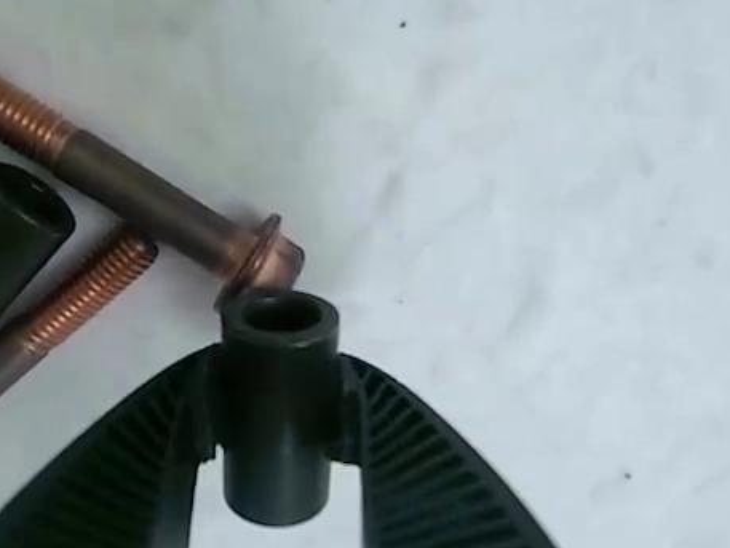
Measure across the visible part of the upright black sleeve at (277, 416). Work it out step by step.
True size ~ 4.0 cm
Edge pixels: (267, 524), (290, 292)
Size in the image = sqrt((290 - 267)**2 + (524 - 292)**2) = 233 px
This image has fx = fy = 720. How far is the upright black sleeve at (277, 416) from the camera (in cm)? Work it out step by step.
Distance from the camera = focal length * true size / size in the image = 720 * 4.0 / 233 = 12.4 cm
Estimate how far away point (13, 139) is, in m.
0.12
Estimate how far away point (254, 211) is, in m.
0.14
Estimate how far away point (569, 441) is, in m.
0.15
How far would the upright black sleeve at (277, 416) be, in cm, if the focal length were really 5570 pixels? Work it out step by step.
Distance from the camera = focal length * true size / size in the image = 5570 * 4.0 / 233 = 95.6 cm
